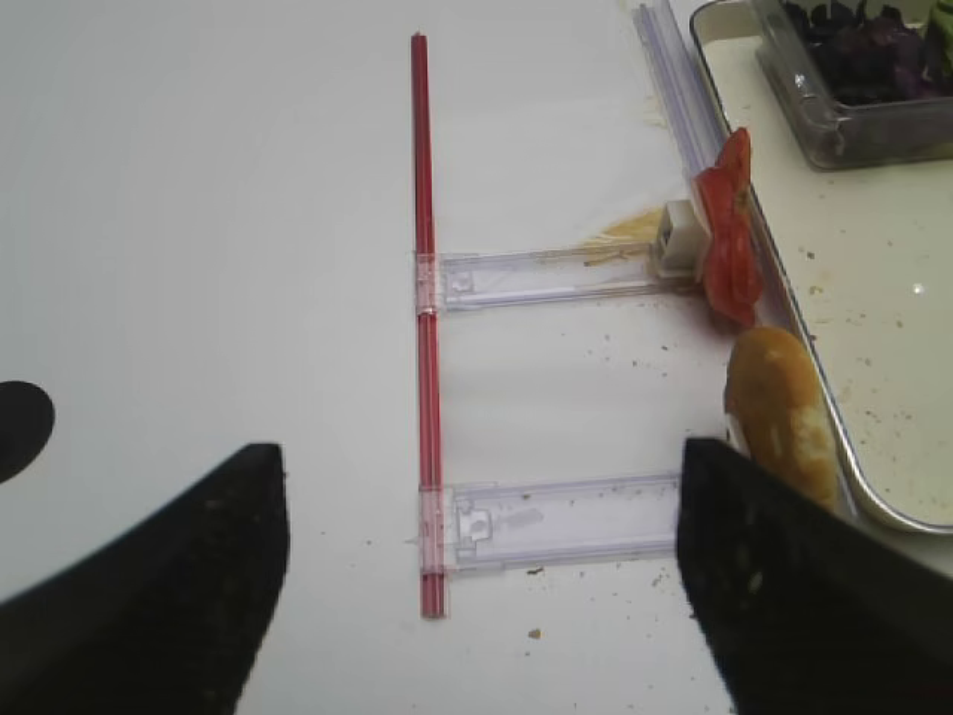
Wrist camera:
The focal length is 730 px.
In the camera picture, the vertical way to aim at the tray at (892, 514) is down.
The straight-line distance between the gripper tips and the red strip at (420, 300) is 28.6cm.
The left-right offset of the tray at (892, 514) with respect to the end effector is 16.9cm to the right.
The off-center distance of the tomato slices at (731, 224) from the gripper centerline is 12.3cm to the right.
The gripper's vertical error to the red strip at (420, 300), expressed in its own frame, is 6.5cm down.
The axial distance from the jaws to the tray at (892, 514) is 14.6cm.
